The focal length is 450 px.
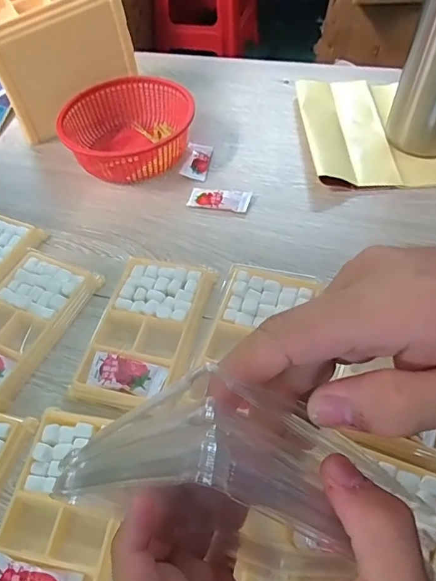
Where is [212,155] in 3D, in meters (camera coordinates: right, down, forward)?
(-0.008, -0.134, 0.481)

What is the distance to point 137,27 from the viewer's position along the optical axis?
1.84 metres

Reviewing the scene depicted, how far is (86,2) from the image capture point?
0.46m

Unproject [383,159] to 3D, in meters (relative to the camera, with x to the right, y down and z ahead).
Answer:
(0.156, -0.120, 0.460)

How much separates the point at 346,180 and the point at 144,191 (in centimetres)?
18.9

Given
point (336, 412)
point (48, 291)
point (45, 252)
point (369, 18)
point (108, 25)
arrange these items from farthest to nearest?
point (369, 18) → point (108, 25) → point (45, 252) → point (48, 291) → point (336, 412)

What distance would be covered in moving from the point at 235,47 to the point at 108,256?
71.71 inches

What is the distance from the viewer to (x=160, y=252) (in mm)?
400

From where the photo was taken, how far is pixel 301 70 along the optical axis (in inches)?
23.23

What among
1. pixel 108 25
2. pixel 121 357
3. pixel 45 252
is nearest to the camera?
pixel 121 357

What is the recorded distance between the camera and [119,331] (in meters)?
0.34

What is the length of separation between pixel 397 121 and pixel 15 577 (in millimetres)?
491

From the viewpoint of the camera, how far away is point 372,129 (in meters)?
0.49

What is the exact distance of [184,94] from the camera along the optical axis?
495 millimetres

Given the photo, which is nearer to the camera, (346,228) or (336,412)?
(336,412)

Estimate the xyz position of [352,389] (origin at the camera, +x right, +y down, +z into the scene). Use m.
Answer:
(0.044, 0.034, 0.149)

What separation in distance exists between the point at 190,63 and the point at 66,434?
0.51 meters

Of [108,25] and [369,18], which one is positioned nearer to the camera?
[108,25]

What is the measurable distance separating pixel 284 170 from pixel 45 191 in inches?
9.46

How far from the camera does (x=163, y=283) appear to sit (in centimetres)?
36.4

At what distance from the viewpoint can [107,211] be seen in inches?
17.24

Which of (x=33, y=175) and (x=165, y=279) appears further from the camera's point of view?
(x=33, y=175)

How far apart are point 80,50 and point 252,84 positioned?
203 mm
